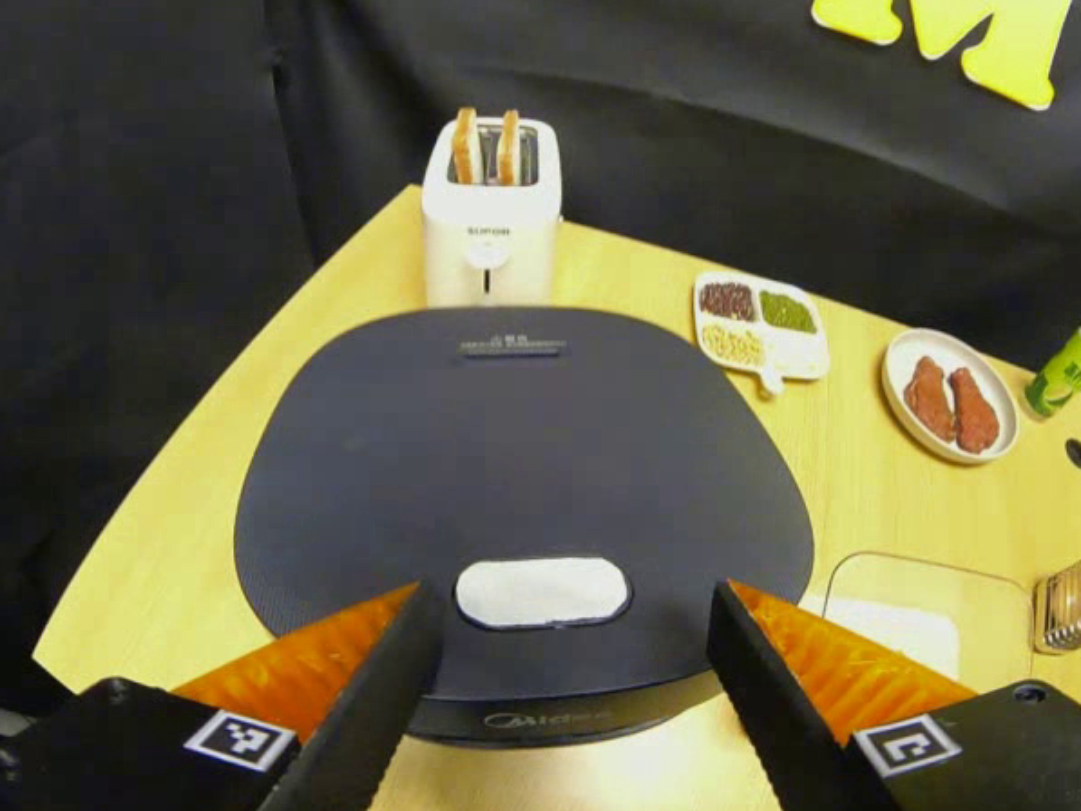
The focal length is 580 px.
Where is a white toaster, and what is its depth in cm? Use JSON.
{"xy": [489, 212], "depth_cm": 44.6}
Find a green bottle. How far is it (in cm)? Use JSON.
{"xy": [1080, 357], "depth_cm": 50.4}
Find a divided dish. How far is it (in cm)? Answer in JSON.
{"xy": [761, 326], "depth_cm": 60.5}
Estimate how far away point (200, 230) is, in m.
0.656
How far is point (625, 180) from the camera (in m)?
0.716
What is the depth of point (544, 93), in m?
0.640
